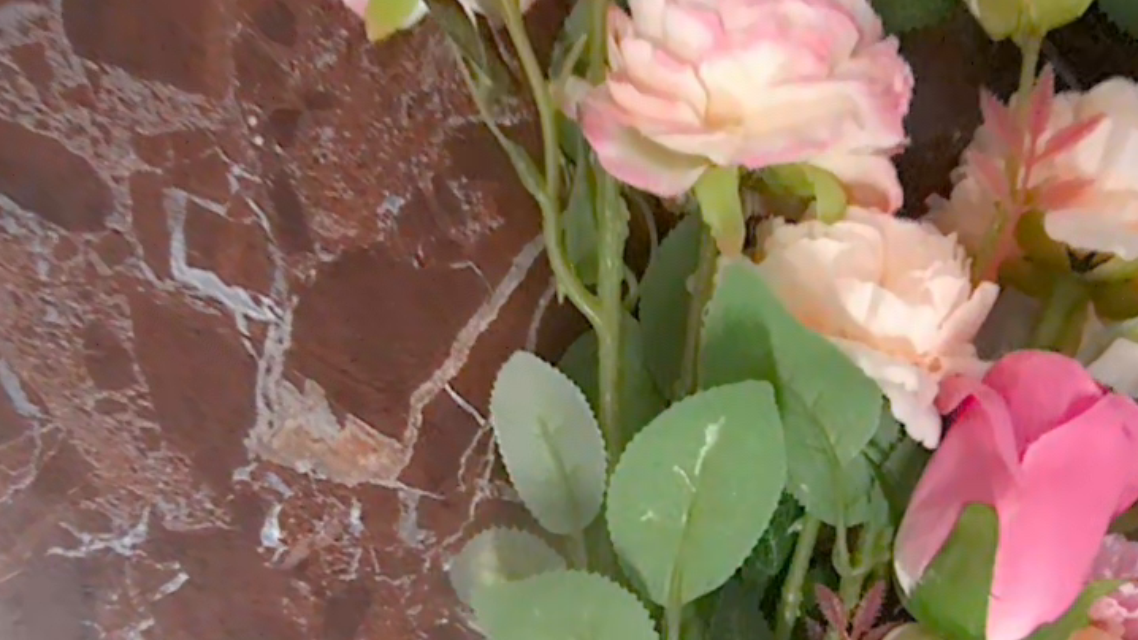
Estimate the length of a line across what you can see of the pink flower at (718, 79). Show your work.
True size ≈ 6.1 cm
Edge pixels: (609, 72), (911, 92)
Apparent size = sqrt((911 - 609)^2 + (92 - 72)^2) = 303 px
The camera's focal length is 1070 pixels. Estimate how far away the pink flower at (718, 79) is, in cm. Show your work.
Distance from the camera = focal length * true size / apparent size = 1070 * 6.1 / 303 = 21.5 cm
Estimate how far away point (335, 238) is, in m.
0.241
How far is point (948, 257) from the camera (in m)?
0.224
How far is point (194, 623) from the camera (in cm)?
24.2
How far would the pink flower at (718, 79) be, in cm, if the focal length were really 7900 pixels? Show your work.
Distance from the camera = focal length * true size / apparent size = 7900 * 6.1 / 303 = 159.0 cm
